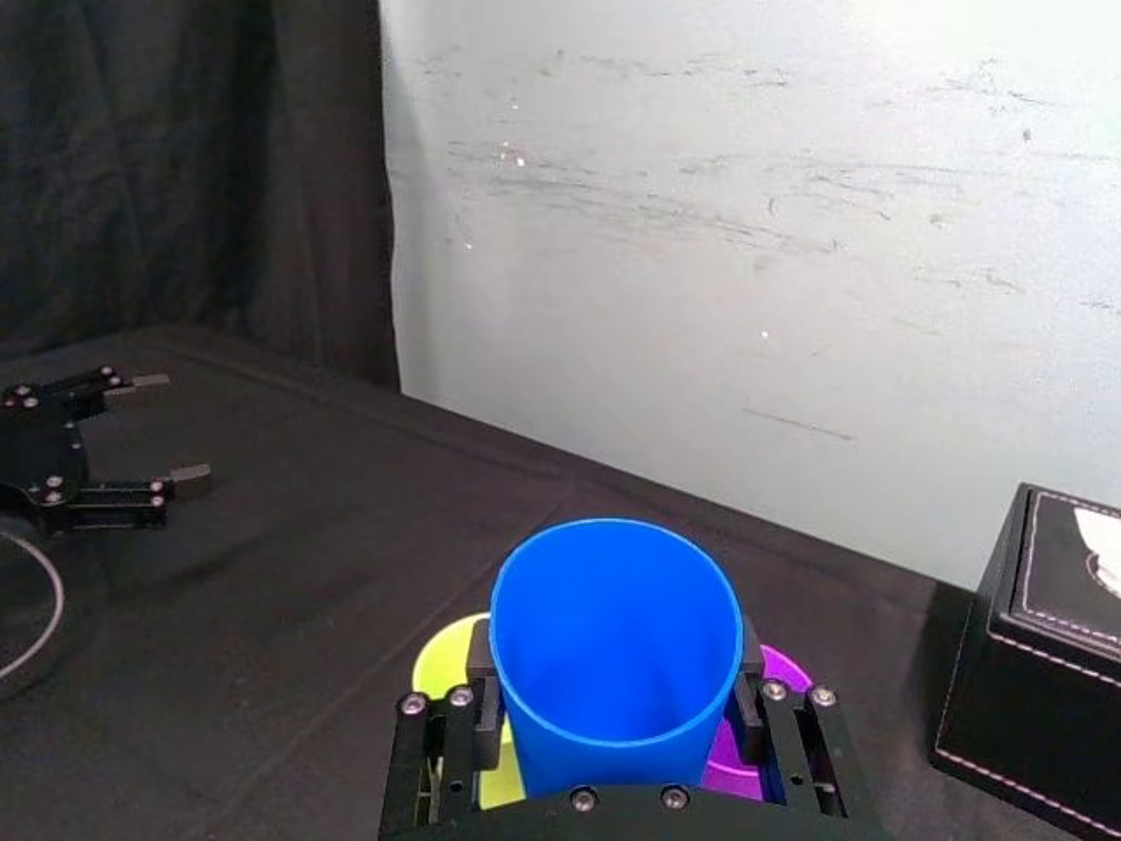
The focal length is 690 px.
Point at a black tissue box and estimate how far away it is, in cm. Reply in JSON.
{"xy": [1029, 726], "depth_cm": 28.6}
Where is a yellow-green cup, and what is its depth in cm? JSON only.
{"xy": [442, 661], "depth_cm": 27.5}
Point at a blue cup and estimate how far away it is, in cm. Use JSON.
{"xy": [617, 622], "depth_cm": 18.5}
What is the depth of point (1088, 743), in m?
0.27
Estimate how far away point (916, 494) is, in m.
0.68
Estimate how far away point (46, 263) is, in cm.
69.2
